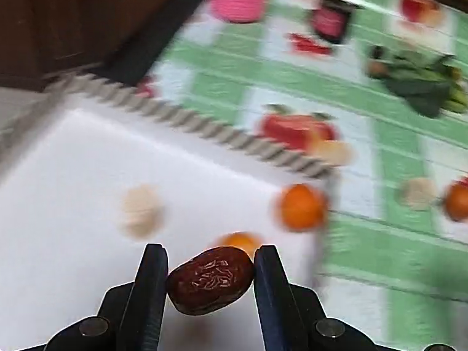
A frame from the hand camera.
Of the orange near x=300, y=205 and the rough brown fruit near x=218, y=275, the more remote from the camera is the orange.
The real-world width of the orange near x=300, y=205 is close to 1.3 in.
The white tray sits 8.3 in from the camera.
